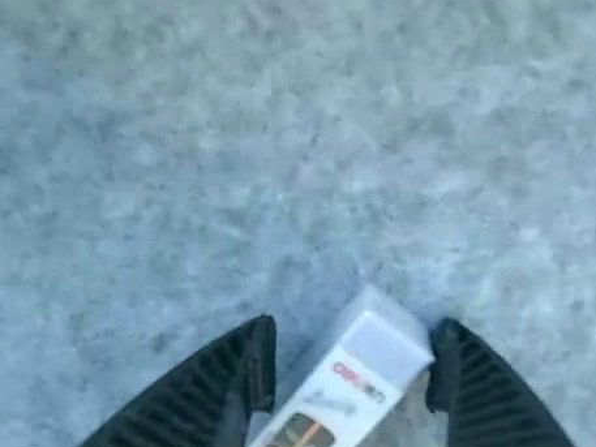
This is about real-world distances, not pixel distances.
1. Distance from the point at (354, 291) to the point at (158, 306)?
4.3 cm
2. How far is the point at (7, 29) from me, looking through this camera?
12.1 cm
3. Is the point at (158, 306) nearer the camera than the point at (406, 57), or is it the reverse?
The point at (406, 57)
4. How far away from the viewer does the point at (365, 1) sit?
10.8 cm
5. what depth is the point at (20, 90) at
12.4 cm
